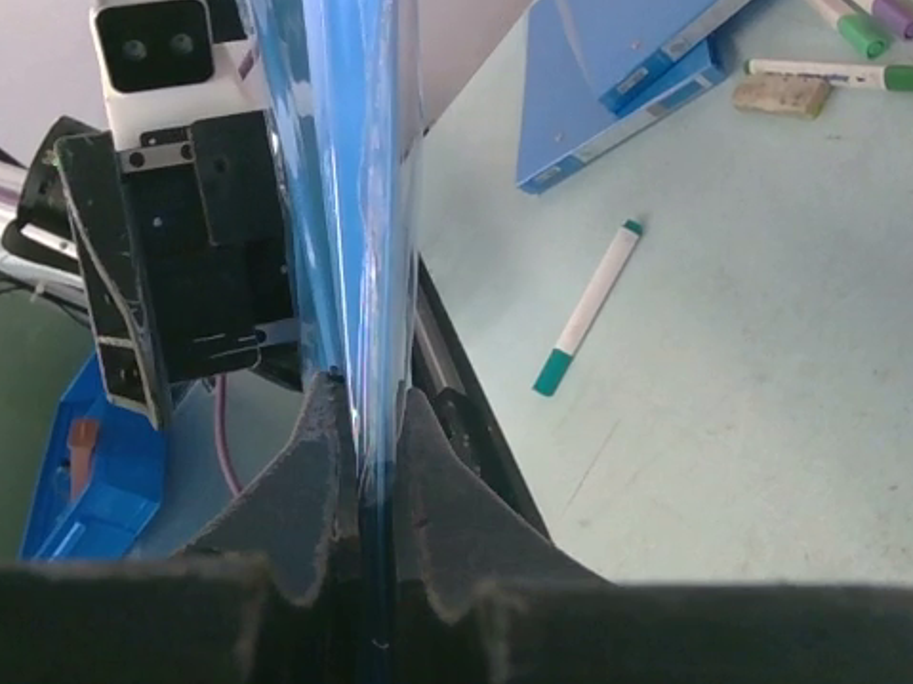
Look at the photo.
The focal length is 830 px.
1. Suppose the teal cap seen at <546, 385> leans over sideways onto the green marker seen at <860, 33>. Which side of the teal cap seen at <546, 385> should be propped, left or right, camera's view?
right
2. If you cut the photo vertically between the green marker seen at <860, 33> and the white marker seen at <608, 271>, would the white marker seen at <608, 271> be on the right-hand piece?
no
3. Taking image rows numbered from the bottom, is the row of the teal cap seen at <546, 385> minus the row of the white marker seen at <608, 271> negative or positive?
negative
